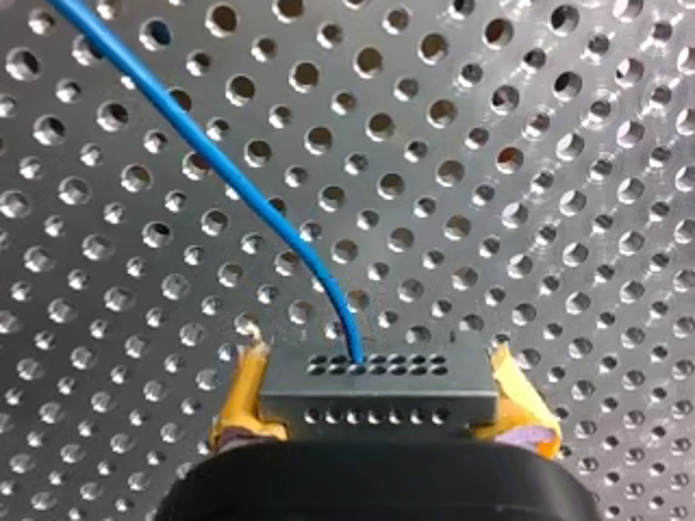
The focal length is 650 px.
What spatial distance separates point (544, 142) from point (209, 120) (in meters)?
0.108

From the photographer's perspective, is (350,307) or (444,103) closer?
(444,103)

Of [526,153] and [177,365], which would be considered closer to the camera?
[526,153]

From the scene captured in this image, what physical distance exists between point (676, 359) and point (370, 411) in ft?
0.619

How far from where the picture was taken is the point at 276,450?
0.272ft

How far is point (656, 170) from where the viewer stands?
0.222 m

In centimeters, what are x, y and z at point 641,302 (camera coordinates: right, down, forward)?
(11.0, 1.6, 24.3)

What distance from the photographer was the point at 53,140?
0.690 ft

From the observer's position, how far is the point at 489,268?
0.233 metres

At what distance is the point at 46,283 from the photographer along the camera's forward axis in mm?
227

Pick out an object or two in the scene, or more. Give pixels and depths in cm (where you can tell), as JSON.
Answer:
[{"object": "blue cable", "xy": [216, 161]}, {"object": "grey connector", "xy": [378, 385], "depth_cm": 11.4}]

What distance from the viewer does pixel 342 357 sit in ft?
0.403

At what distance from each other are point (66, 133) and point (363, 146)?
9.3 centimetres

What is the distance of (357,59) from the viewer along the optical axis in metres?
0.208

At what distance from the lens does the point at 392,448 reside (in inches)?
3.25

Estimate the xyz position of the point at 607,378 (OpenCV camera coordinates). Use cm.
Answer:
(10.3, 4.7, 25.7)

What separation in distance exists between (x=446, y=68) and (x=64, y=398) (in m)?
0.181
